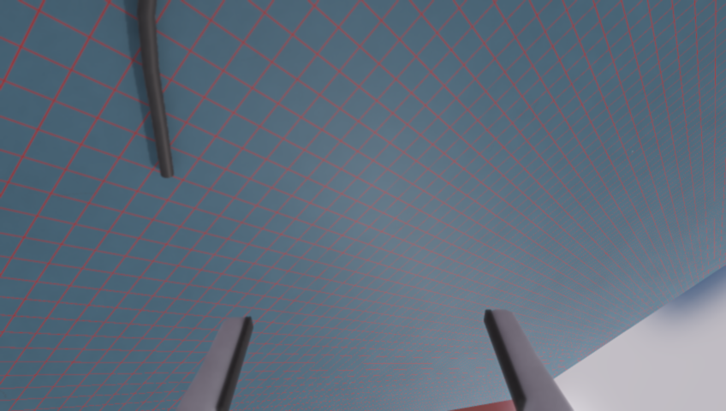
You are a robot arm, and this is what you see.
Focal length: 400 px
> How far is the surface at (73, 202) from where the picture was taken, in centimetres?
13.7 cm.
> Quick one: depth of the surface at (130, 43), in centimetres?
11.1 cm.
> How much greater is the camera distance to the surface at (20, 308) than to the surface at (181, 105), in centimetres?
3.0 cm.
> Distance of the surface at (461, 5) from camera < 20 cm?
Yes.
> What distance is the surface at (662, 175) from the camera at, in centimetres?
33.6 cm.
> Please tell me the depth of the surface at (467, 165) as seen from the camera. Measure in centimetres.
21.5 cm.
> Tell me the distance between the surface at (20, 308) and the surface at (73, 202). Measure in centimetres.
6.0 cm.
> Length of the straight line joining the surface at (461, 5) and the surface at (662, 175), in centimetres?
29.1 cm.
